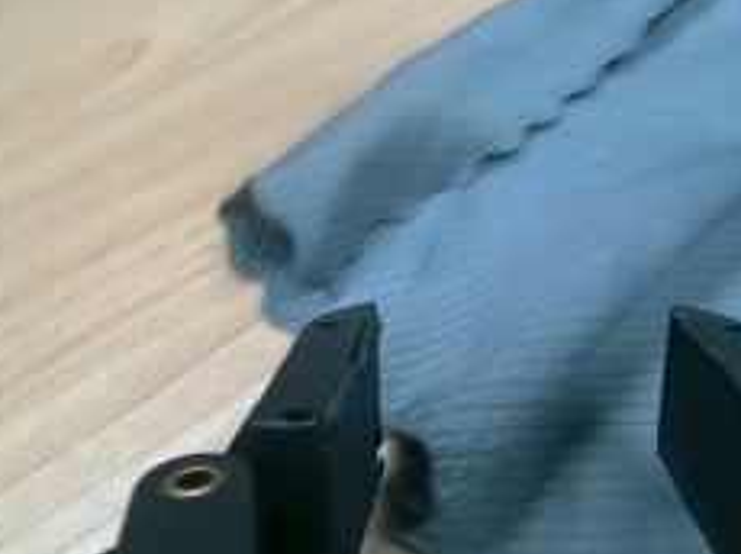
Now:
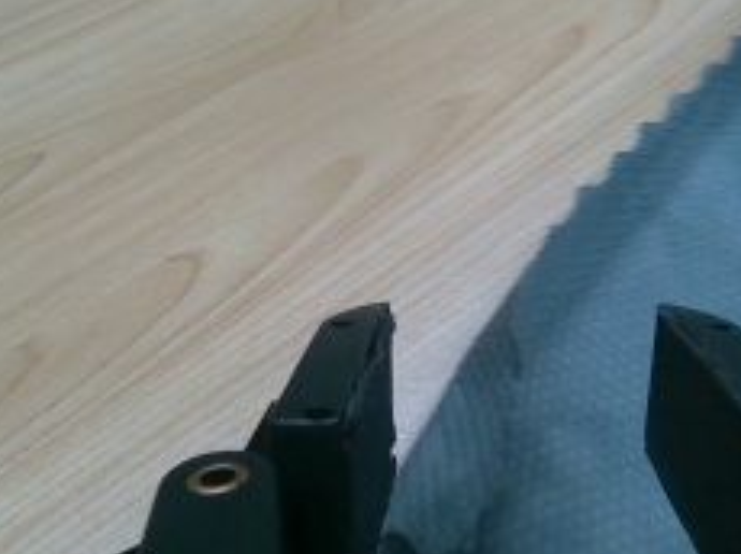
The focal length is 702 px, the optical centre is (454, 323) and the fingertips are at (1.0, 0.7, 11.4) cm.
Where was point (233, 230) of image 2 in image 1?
[178, 24]
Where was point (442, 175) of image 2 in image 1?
out of view
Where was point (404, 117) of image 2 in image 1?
out of view
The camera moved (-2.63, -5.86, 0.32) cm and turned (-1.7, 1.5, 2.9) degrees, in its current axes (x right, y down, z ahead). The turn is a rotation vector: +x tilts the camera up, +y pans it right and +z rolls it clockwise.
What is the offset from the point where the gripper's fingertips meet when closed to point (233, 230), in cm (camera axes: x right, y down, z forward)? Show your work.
In image 1: (178, 24)
Lens distortion: small
With the camera's turn undone = (178, 24) rotated by (1.7, -1.5, -2.9) degrees = (137, 11)
Shift in y = 11 - 230 = -219 px
Pixels from centre = 11 - 323 = -312 px
Depth = (focal length * move down - pixels from centre * move ahead) / shift = (702 * (-5.86) - (-312) * 0.32) / (-219) = (-4113.72 - (-99.84)) / (-219) = -4013.88 / (-219) = 18.3 cm
Right of the camera = (x - centre x) * depth / focal length = (233 - 454) * 18.3 / 702 = -5.8 cm
Down from the camera = (y - centre y) * depth / focal length = (230 - 323) * 18.3 / 702 = -2.4 cm
Offset = (right, down, depth) - fingertips = (-5.8, -2.4, 18.3) - (1.0, 0.7, 11.4) = (-6.8, -3.1, 6.9) cm
Between the fingers? no
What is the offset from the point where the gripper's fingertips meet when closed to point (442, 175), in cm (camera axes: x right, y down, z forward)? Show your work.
In image 1: out of view, so can't triangulate
Depth by eye ≈ 18.7 cm
Right of the camera = (x - centre x) * depth / focal length = (442 - 454) * 18.7 / 702 = -0.3 cm
Down from the camera = (y - centre y) * depth / focal length = (175 - 323) * 18.7 / 702 = -3.9 cm
Offset = (right, down, depth) - fingertips = (-0.3, -3.9, 18.7) - (1.0, 0.7, 11.4) = (-1.3, -4.6, 7.3) cm
Between the fingers? no
